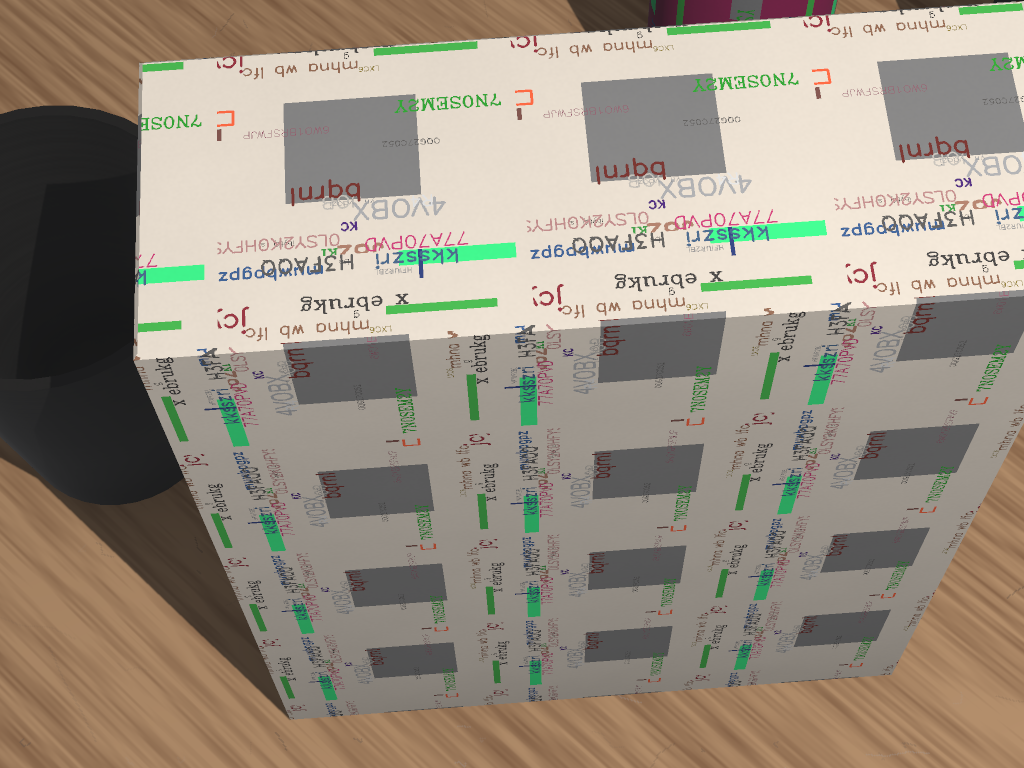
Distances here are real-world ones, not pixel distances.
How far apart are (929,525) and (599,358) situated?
117mm

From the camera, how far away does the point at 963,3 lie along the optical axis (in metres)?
0.603

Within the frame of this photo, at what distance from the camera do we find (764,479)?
0.379 meters

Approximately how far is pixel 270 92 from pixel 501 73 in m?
0.041

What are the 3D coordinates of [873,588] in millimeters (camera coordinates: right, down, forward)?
(84, 48, 442)

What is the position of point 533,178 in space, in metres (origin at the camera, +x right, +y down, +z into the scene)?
(0.004, -0.036, 0.328)

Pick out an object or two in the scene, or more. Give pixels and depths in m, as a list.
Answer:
- box (588, 346): 0.322 m

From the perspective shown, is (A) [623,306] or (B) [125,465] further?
(B) [125,465]

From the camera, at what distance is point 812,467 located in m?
0.375

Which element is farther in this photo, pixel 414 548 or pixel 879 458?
pixel 414 548

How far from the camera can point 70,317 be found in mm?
540

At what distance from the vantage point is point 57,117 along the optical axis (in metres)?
0.474

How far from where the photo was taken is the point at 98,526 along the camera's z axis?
20.83 inches

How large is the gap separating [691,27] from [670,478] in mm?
90

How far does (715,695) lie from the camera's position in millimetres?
504

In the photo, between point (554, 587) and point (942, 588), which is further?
point (942, 588)

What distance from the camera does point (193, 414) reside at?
1.097ft

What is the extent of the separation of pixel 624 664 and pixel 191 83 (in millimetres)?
208
